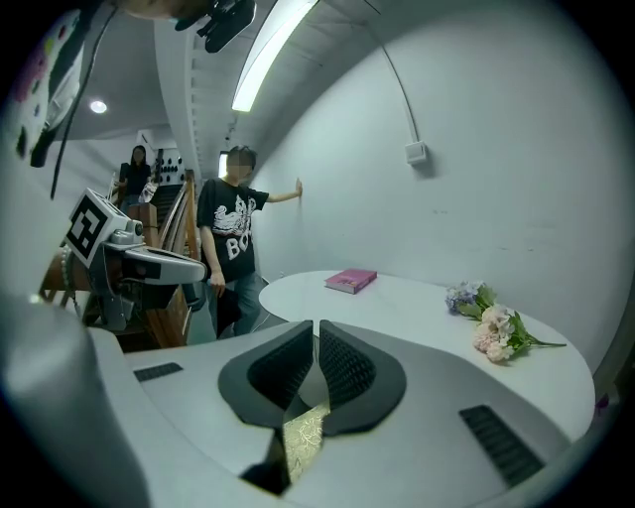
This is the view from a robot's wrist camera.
Question: What depth does the camera see the point at (271, 155) at?
Answer: 188.2 centimetres.

Question: Guess how far the point at (364, 123) is from the lens.
Answer: 69.2 centimetres.

Question: Distance of the point at (271, 155) relative to the point at (191, 325)?
Answer: 247.9 centimetres.

Question: which one closer to camera, the point at (394, 272) or the point at (273, 156)?
Answer: The point at (394, 272).

Question: Please report the distance between the lens and the point at (344, 317).
Answer: 42.6 centimetres.

Question: Estimate depth: the point at (191, 325).
Answer: 137.7 centimetres.

